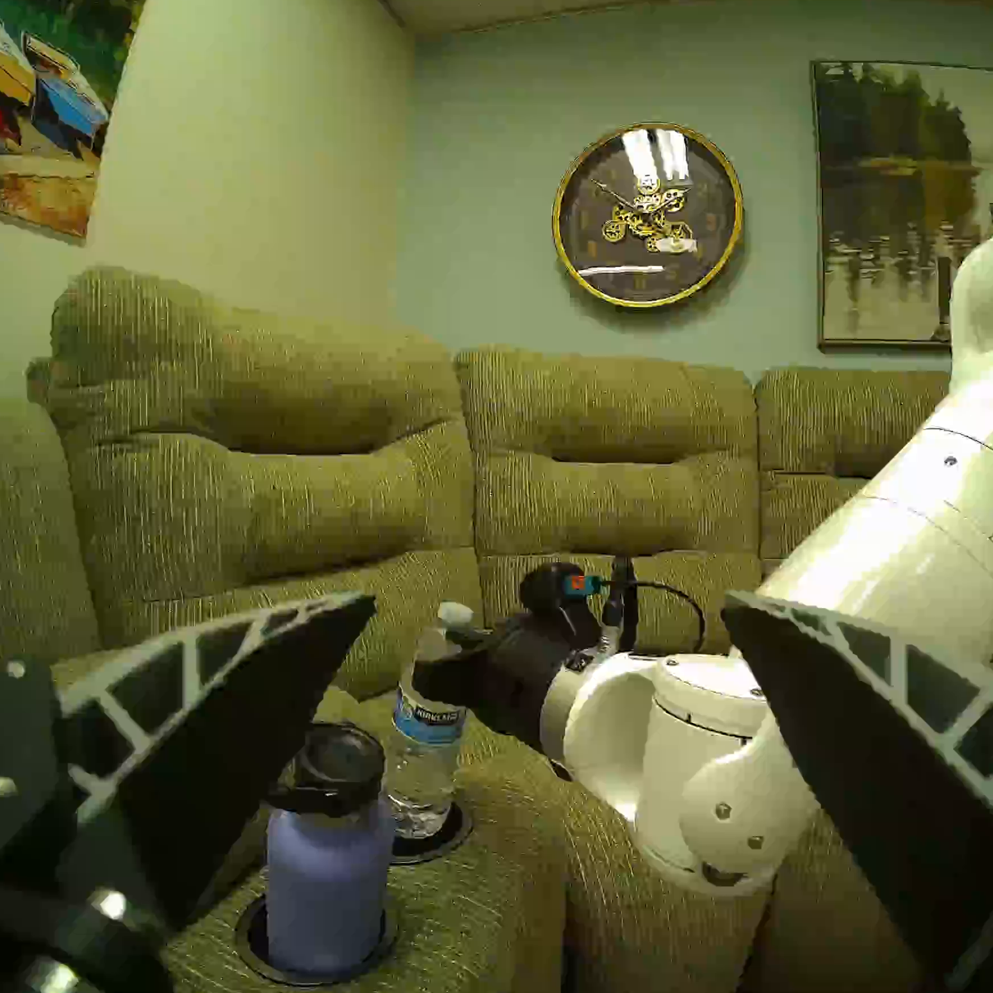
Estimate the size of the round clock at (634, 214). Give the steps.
True size ≈ 58.9 cm
Edges: (554, 214), (742, 214)
Size in the image = 742 - 554 = 188 px
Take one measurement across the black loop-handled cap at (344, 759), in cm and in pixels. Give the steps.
True size ≈ 4.8 cm
Edges: (312, 812), (363, 730)
Size in the image = √((363 - 312)² + (812 - 730)²) = 97 px
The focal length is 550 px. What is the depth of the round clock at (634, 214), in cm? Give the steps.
Depth = focal length × true size / size in the image = 550 × 58.9 / 188 = 172.3 cm
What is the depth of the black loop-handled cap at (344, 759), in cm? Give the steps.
Depth = focal length × true size / size in the image = 550 × 4.8 / 97 = 27.2 cm
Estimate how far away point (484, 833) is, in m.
0.43
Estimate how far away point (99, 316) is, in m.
0.68
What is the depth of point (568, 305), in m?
1.83
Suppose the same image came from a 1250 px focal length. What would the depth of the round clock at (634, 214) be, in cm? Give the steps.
Depth = focal length × true size / size in the image = 1250 × 58.9 / 188 = 391.6 cm
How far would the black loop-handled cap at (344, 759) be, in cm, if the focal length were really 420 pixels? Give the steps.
Depth = focal length × true size / size in the image = 420 × 4.8 / 97 = 20.8 cm
